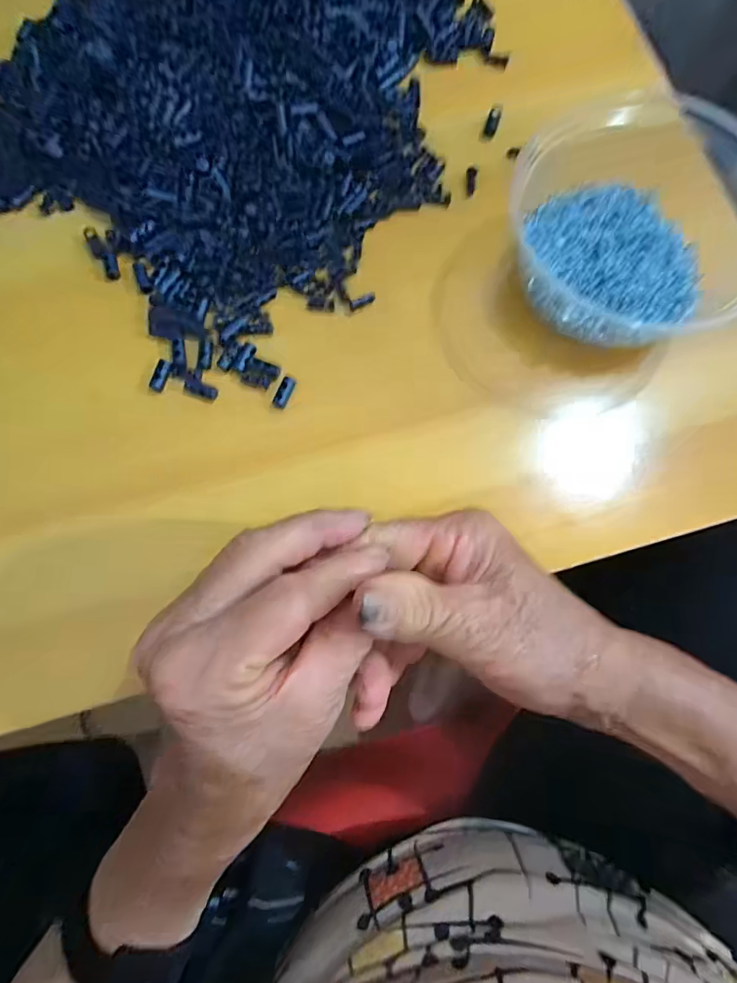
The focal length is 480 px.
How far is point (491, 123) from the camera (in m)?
0.313
